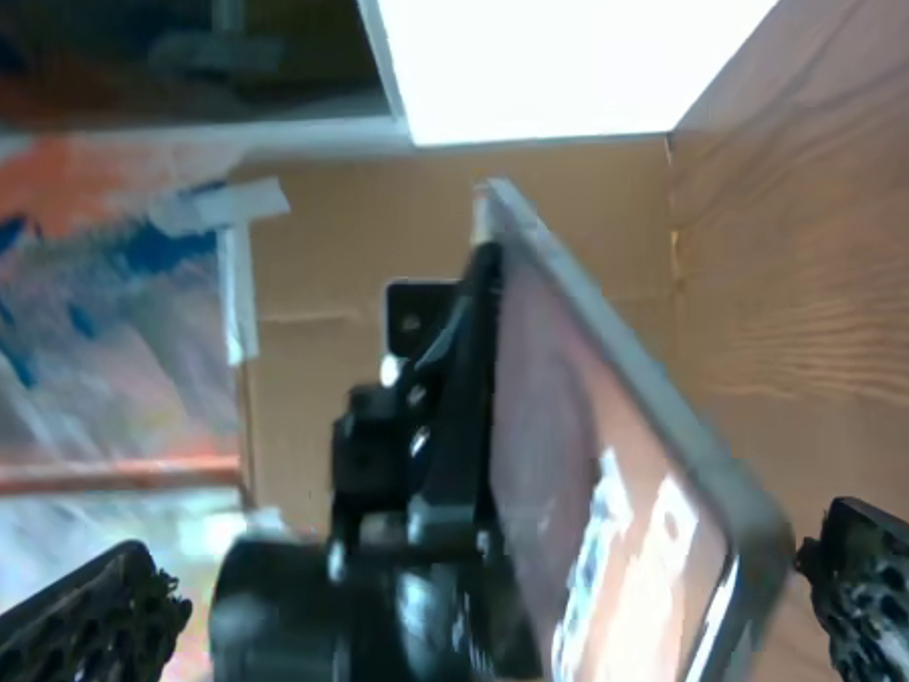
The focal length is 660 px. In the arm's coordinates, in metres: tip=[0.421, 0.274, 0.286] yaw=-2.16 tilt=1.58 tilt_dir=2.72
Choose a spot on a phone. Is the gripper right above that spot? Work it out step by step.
Phone: at (667, 529)
Spot straight below the gripper: (648, 571)
Gap right in the picture ≈ -0.009 m (measured parallel to the ground, though from here the point appears right of the landing spot)
Gap up in the picture ≈ 0.000 m
Picture right, in the arm's axes = (cos(yaw), sin(yaw)) = (cos(-2.16), sin(-2.16)) = (-0.556, -0.831)
Picture up, in the arm's axes = (-sin(yaw), cos(yaw)) = (0.831, -0.556)
Move = gap right × picture right + gap up × picture up = -0.009 × (-0.556, -0.831) + 0.000 × (0.831, -0.556) = (0.005, 0.007) m
Target = tip + move = (0.421, 0.274) + (0.005, 0.007) = (0.426, 0.281) m
Length of the move = √(0.005² + 0.007²) = 0.009 m
Lined up (within 0.02 m)? 0.009 < 0.02, so yes
